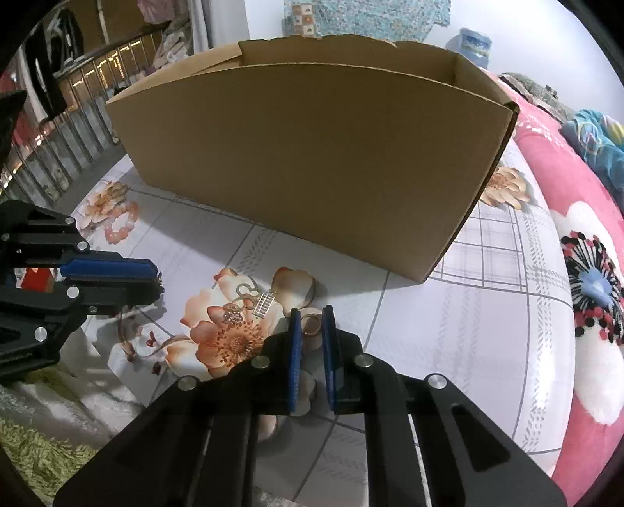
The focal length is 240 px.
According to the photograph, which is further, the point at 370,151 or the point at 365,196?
the point at 365,196

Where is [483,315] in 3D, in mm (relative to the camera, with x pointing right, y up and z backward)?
(103, -34, -112)

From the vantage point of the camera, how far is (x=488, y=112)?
0.151 ft

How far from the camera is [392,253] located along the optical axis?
127mm

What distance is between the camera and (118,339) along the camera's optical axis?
0.126 m

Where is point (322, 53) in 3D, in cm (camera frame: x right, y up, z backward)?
(1.5, 23.3, -19.9)

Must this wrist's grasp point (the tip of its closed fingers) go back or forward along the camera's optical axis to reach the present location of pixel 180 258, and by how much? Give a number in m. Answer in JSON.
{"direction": "forward", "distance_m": 0.032}

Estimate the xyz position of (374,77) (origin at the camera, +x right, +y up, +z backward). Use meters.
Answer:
(0.020, 0.055, -0.056)

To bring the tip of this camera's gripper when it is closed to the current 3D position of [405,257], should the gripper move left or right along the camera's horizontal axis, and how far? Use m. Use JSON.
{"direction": "right", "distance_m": 0.051}

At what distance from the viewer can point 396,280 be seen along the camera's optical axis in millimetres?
139

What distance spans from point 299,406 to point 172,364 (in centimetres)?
7.9

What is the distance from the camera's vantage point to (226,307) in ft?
0.452

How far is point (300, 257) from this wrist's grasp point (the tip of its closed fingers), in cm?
4.5

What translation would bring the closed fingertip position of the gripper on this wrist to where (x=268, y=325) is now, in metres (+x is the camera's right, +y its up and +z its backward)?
(-0.024, -0.001, -0.001)

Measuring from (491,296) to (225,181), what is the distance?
0.185 metres

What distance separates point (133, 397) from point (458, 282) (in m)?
0.221

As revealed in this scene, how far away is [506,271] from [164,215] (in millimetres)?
277

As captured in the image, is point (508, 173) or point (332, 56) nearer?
point (508, 173)

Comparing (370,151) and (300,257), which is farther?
(300,257)

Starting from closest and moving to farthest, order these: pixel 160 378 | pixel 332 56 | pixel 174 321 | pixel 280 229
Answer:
1. pixel 160 378
2. pixel 174 321
3. pixel 280 229
4. pixel 332 56

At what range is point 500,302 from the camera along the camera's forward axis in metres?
0.111

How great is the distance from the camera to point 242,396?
0.203 feet

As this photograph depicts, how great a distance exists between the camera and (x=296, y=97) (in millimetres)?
74

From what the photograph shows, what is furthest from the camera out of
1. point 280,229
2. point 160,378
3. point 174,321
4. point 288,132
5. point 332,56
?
point 332,56

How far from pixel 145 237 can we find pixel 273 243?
0.123m

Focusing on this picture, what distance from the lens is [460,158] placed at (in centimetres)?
6.4

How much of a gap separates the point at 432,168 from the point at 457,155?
0.011 meters
